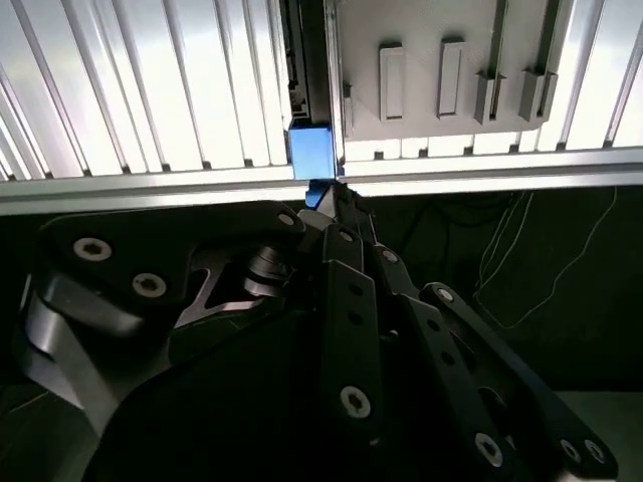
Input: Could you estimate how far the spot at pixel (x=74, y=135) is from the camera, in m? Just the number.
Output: 0.359
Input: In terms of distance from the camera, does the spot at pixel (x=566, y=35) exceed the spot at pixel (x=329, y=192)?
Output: yep
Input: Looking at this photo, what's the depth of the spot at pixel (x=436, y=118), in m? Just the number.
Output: 0.329
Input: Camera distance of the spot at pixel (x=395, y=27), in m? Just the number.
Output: 0.295
